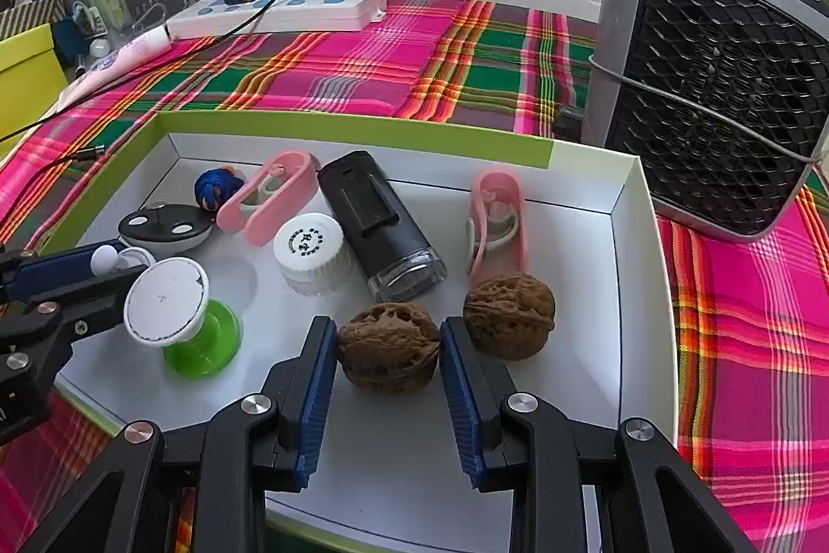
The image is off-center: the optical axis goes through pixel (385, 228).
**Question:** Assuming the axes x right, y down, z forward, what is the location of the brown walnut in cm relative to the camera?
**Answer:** (0.1, 3.5, 10.6)

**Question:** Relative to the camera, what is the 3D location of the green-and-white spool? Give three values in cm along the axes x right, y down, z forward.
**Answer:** (-6.3, 2.6, 11.0)

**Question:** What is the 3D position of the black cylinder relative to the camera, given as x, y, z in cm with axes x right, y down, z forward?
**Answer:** (-0.1, -0.1, 13.9)

